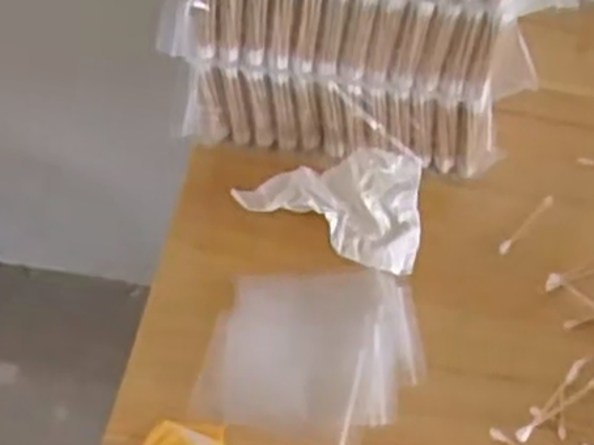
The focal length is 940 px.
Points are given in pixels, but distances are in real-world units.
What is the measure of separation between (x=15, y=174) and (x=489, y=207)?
1070 mm

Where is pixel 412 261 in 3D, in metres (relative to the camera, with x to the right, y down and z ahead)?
(0.081, 0.027, 0.653)

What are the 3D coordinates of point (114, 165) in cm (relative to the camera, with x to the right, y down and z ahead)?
(-31.3, -9.6, 163.2)

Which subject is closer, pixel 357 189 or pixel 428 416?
pixel 428 416

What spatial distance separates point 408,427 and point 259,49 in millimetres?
282

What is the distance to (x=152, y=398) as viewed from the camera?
578mm

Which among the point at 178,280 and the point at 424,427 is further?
the point at 178,280

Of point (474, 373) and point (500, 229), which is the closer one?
point (474, 373)

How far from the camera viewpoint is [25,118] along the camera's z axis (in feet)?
5.177

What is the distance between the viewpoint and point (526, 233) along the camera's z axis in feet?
2.265

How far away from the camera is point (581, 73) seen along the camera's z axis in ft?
2.744

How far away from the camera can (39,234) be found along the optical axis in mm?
1566

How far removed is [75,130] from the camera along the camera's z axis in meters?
1.606

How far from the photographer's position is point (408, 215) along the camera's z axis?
0.662m

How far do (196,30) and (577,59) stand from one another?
371 millimetres

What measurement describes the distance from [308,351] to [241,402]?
0.184ft

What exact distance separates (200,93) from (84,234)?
38.08 inches

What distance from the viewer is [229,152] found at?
2.433 ft

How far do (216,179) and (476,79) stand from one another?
0.206 m

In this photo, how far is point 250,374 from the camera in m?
0.585

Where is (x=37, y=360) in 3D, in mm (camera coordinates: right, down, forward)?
(-378, 202, 1364)
